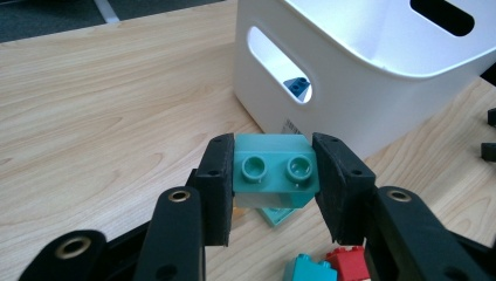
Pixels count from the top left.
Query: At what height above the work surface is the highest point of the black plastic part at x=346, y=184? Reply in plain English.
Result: It reaches 6.0 inches.
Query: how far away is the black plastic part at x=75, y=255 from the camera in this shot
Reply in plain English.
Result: The black plastic part at x=75, y=255 sits about 2.5 inches away.
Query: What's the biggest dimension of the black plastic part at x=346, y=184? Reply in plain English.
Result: 1.6 inches.
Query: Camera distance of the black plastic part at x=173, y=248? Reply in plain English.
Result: 2.5 inches from the camera.
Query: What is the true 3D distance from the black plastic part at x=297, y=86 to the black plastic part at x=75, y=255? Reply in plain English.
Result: Roughly 10.2 inches.
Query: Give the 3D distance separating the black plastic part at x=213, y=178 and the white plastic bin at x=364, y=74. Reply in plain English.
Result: They're about 4.2 inches apart.
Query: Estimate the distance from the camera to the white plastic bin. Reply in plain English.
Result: It's about 5.6 inches away.
